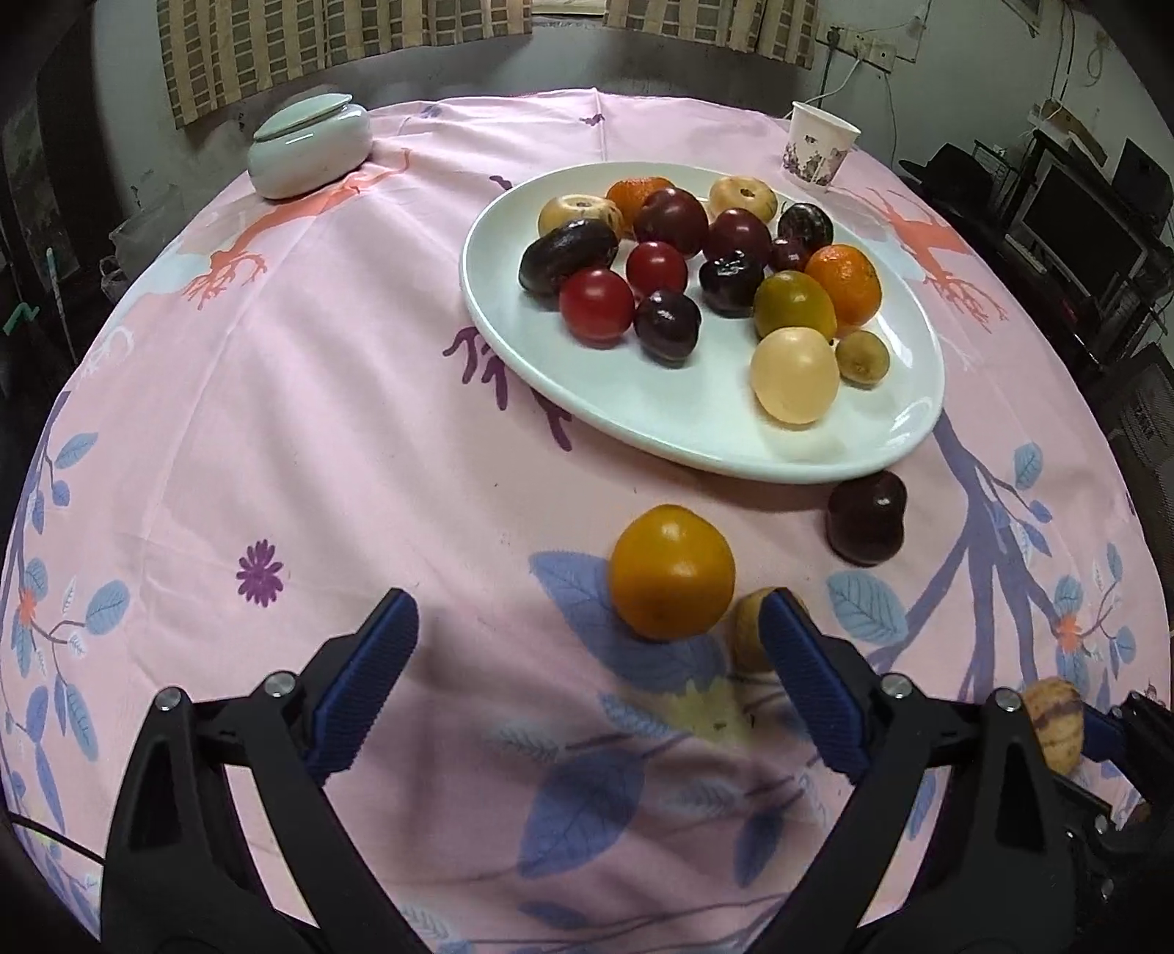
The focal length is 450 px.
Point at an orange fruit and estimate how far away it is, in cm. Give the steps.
Location: (672, 571)
Edges: (624, 623), (717, 530)
Size in pixels = sqrt((717 - 624)^2 + (623 - 530)^2) = 132 px
True size ≈ 3.8 cm
Distance = focal length * true size / size in pixels = 450 * 3.8 / 132 = 13.0 cm
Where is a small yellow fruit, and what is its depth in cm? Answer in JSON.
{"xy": [745, 639], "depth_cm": 13.0}
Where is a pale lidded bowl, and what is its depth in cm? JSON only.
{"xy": [308, 151], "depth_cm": 28.1}
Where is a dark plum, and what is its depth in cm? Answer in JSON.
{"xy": [866, 518], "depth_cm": 13.8}
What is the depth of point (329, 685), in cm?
7.0
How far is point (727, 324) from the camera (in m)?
0.211
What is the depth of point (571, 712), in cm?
12.2
